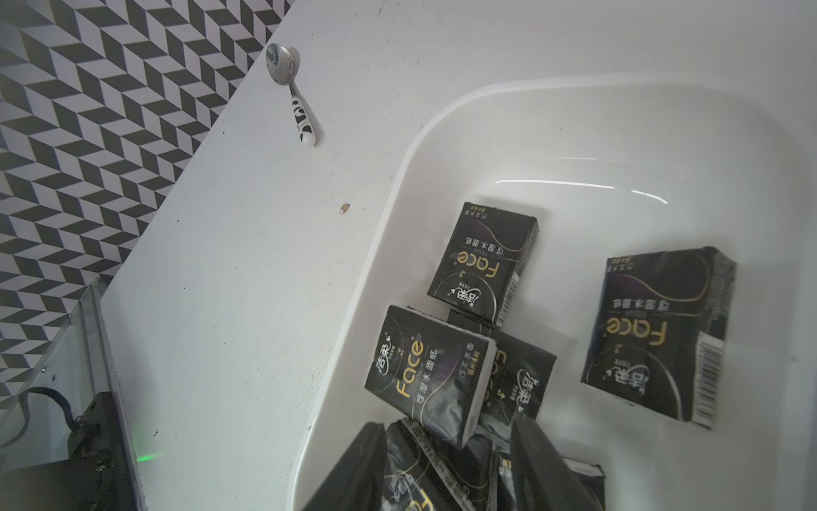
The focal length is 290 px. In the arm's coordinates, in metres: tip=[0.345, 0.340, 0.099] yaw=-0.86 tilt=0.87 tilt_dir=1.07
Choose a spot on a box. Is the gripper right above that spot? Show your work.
Box: at (481, 267)
Where the gripper would land: (464, 413)
Offset right in the picture ≈ 0.009 m
Offset up in the picture ≈ 0.070 m
Picture right, in the arm's axes = (cos(yaw), sin(yaw)) = (cos(-0.86), sin(-0.86)) = (0.652, -0.758)
Picture up, in the arm's axes = (-sin(yaw), cos(yaw)) = (0.758, 0.652)
Move = offset right × picture right + offset up × picture up = 0.009 × (0.652, -0.758) + 0.070 × (0.758, 0.652) = (0.059, 0.039) m
Goal = tip + move = (0.345, 0.340) + (0.059, 0.039) = (0.404, 0.379) m
Distance to move = √(0.059² + 0.039²) = 0.071 m
Lined up (within 0.02 m)? 0.071 ≥ 0.02, so no
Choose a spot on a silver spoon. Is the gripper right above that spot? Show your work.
Silver spoon: at (282, 64)
Where the gripper would land: (464, 413)
Offset right in the picture ≈ -0.226 m
Offset up in the picture ≈ 0.354 m
Picture right, in the arm's axes = (cos(yaw), sin(yaw)) = (cos(-0.86), sin(-0.86)) = (0.652, -0.758)
Picture up, in the arm's axes = (-sin(yaw), cos(yaw)) = (0.758, 0.652)
Move = offset right × picture right + offset up × picture up = -0.226 × (0.652, -0.758) + 0.354 × (0.758, 0.652) = (0.121, 0.402) m
Goal = tip + move = (0.345, 0.340) + (0.121, 0.402) = (0.466, 0.742) m
Distance to move = √(0.121² + 0.402²) = 0.420 m
Lined up (within 0.02 m)? 0.420 ≥ 0.02, so no
